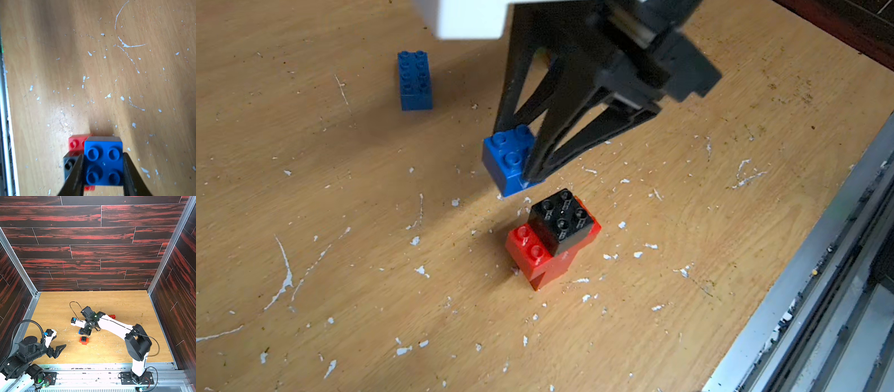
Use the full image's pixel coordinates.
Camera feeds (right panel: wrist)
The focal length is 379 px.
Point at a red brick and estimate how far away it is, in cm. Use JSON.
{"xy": [524, 250], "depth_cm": 26.1}
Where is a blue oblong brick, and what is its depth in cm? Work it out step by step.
Pixel: (415, 81)
Edge pixels: (412, 52), (417, 110)
Size in the image = sqrt((417 - 412)^2 + (110 - 52)^2) = 58 px
True size: about 6.4 cm
Depth = focal length * true size / size in the image = 379 * 6.4 / 58 = 41.8 cm
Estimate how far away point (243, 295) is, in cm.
27.7
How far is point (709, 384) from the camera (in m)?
0.29
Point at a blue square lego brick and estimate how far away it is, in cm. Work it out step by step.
Pixel: (505, 160)
Edge pixels: (500, 131), (527, 188)
Size in the image = sqrt((527 - 500)^2 + (188 - 131)^2) = 63 px
True size: about 3.6 cm
Depth = focal length * true size / size in the image = 379 * 3.6 / 63 = 21.7 cm
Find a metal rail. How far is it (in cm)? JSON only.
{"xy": [874, 324], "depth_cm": 33.0}
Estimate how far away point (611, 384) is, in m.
0.28
